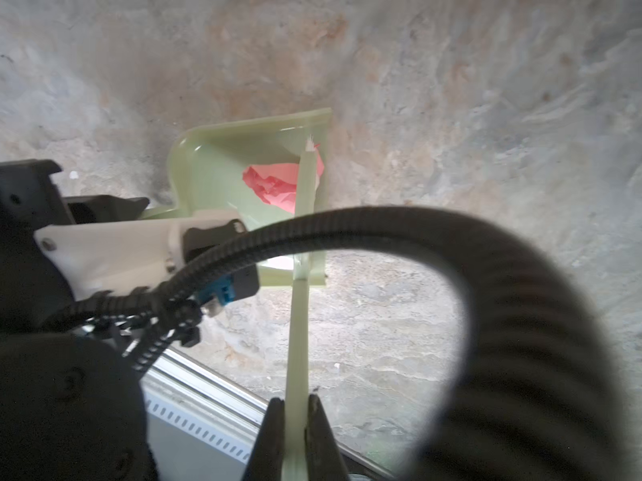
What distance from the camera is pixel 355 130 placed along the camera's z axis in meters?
0.201

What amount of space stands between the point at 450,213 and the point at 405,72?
161 mm

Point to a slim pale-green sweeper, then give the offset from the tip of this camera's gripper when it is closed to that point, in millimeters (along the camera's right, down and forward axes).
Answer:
[298,317], offset (4, -29, 11)

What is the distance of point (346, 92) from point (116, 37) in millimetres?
164

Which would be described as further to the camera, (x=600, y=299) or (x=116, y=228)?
(x=600, y=299)

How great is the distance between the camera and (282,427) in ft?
0.244

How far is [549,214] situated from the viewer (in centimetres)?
21.8

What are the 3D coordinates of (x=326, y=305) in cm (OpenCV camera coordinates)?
(0.3, 6.0, 25.8)

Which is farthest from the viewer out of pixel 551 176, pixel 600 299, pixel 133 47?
pixel 600 299

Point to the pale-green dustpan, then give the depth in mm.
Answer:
[216,166], 202 mm

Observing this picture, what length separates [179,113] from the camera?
199 millimetres

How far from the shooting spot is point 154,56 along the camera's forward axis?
0.609 ft

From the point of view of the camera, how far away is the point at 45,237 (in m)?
0.107

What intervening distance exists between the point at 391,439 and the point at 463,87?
13.51 inches

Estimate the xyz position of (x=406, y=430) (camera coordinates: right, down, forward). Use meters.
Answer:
(0.098, 0.210, 0.318)

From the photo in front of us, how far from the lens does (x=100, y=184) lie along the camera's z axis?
22.1 cm

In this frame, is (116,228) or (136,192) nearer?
(116,228)

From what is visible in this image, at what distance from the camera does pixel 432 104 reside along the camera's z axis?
0.194 m

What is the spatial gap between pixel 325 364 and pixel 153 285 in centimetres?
21.9
